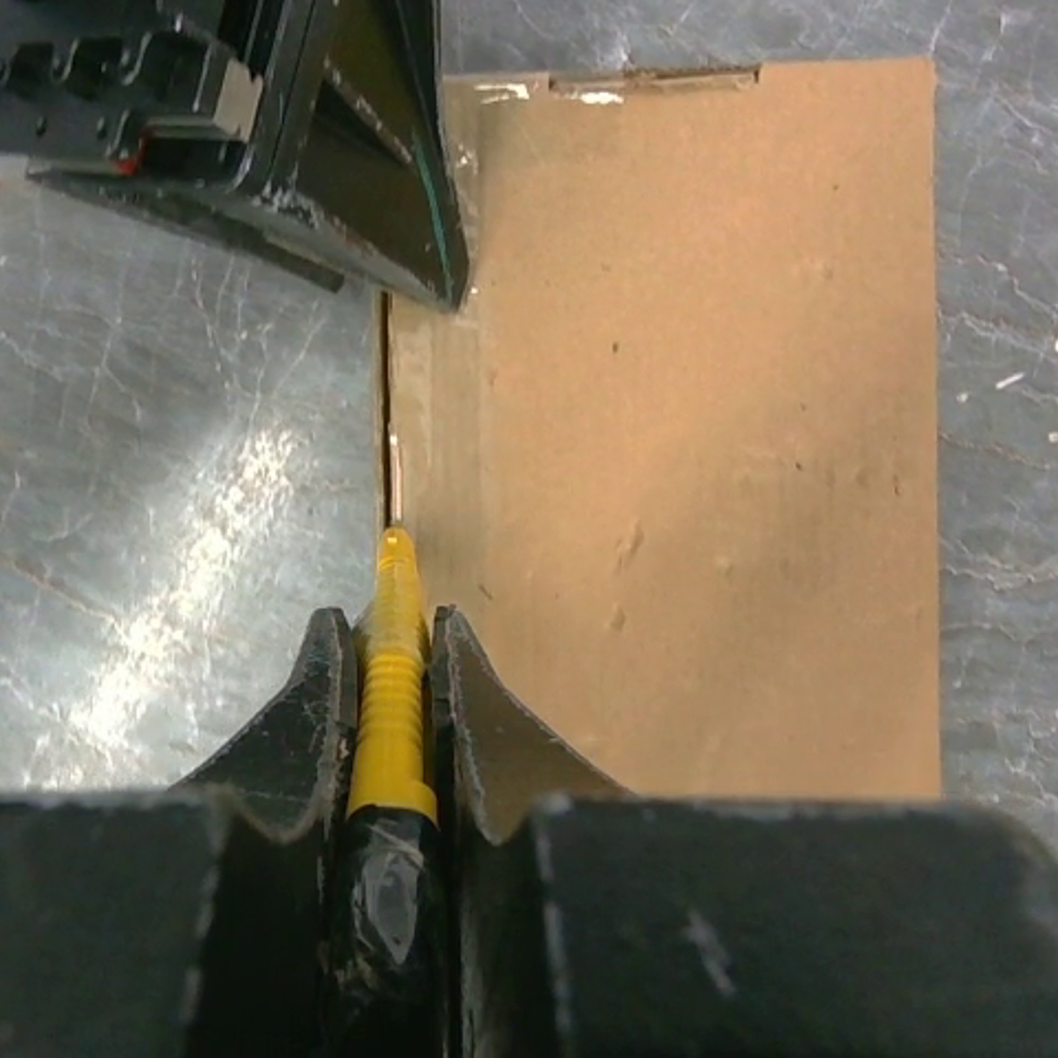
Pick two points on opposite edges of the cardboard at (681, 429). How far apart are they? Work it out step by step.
True span ≈ 12.9 cm
Endpoints: (398, 432), (934, 428)
Apparent span = √((934 - 398)² + (432 - 428)²) = 536 px
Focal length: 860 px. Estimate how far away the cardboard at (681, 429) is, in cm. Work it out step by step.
Depth = focal length · true span / apparent span = 860 · 12.9 / 536 = 20.7 cm
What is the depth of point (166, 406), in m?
0.242
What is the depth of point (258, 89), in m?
0.127
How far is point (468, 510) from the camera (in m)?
0.210
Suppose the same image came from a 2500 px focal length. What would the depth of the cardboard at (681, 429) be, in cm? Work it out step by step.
Depth = focal length · true span / apparent span = 2500 · 12.9 / 536 = 60.2 cm
